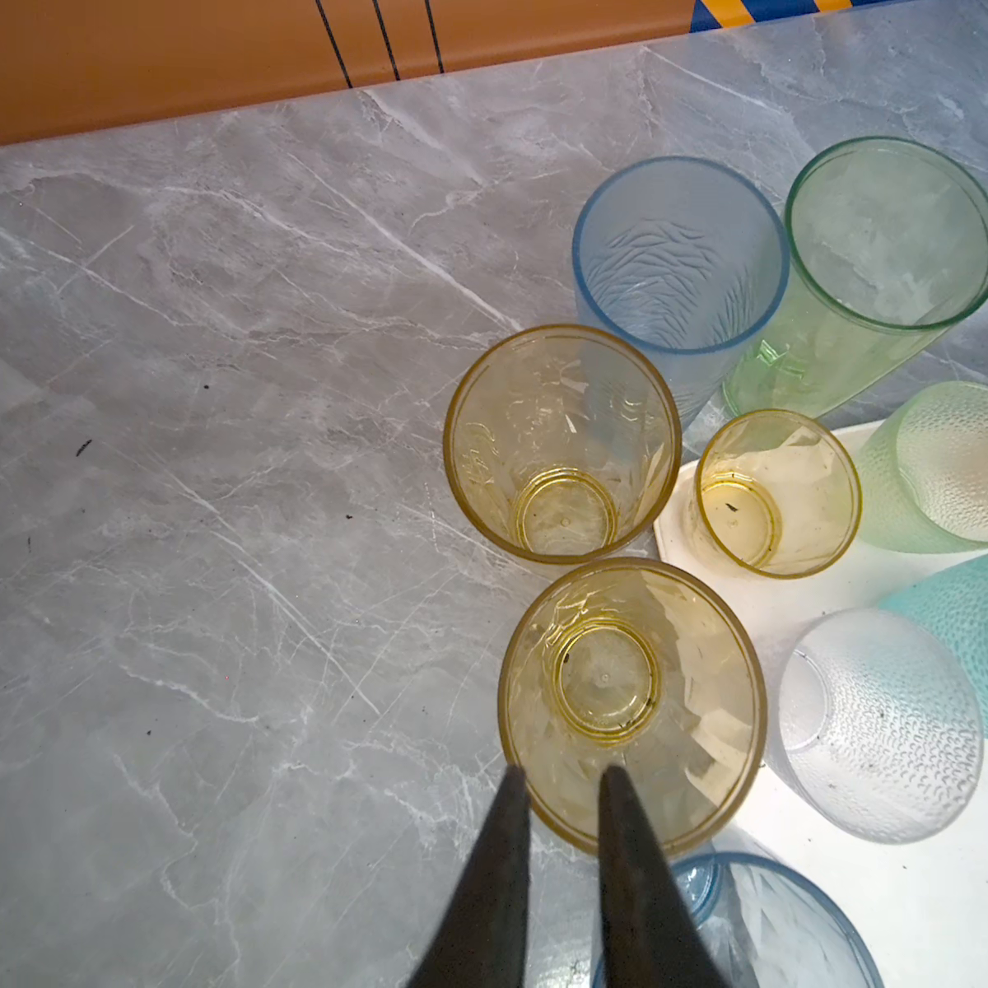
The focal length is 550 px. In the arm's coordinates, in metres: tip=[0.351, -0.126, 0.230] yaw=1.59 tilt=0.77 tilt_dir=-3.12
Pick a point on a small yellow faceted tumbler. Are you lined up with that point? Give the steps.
Small yellow faceted tumbler: pixel (775, 502)
Where the gripper would land if lowered straight down: (561, 715)
Error right in the picture ≈ 0.123 m
Error up in the picture ≈ 0.106 m
Picture right, in the arm's axes = (cos(yaw), sin(yaw)) = (cos(1.59), sin(1.59)) = (-0.019, 1.000)
Picture up, in the arm's axes = (-sin(yaw), cos(yaw)) = (-1.000, -0.019)
Move = error right × picture right + error up × picture up = 0.123 × (-0.019, 1.000) + 0.106 × (-1.000, -0.019) = (-0.108, 0.121) m
New position = tip + move = (0.351, -0.126) + (-0.108, 0.121) = (0.243, -0.005) m
Length of the move = √((-0.108)² + 0.121²) = 0.162 m
Lined up (within 0.02 m)? 0.162 ≥ 0.02, so no
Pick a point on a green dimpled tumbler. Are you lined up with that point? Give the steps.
Green dimpled tumbler: pixel (891, 217)
Where the gripper would land if lowered straight down: (561, 715)
Error right in the picture ≈ 0.145 m
Error up in the picture ≈ 0.195 m
Picture right, in the arm's axes = (cos(yaw), sin(yaw)) = (cos(1.59), sin(1.59)) = (-0.019, 1.000)
Picture up, in the arm's axes = (-sin(yaw), cos(yaw)) = (-1.000, -0.019)
Move = error right × picture right + error up × picture up = 0.145 × (-0.019, 1.000) + 0.195 × (-1.000, -0.019) = (-0.198, 0.141) m
New position = tip + move = (0.351, -0.126) + (-0.198, 0.141) = (0.153, 0.015) m
Length of the move = √((-0.198)² + 0.141²) = 0.243 m
Lined up (within 0.02 m)? 0.243 ≥ 0.02, so no
